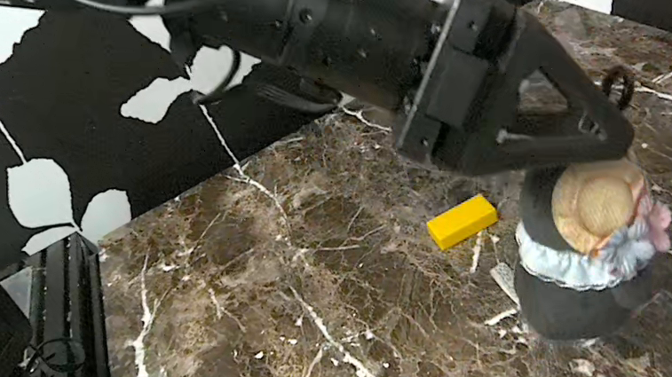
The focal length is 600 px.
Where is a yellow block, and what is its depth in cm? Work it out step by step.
Position in the image: (470, 218)
Endpoints: (432, 238), (492, 206)
Span in the image = √((492 - 432)² + (238 - 206)²) = 68 px
Physical span ≈ 6.2 cm
Depth = focal length × physical span / span in the image = 600 × 6.2 / 68 = 54.7 cm
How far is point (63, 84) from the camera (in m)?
0.702
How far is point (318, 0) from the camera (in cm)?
22.6
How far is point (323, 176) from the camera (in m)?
0.694
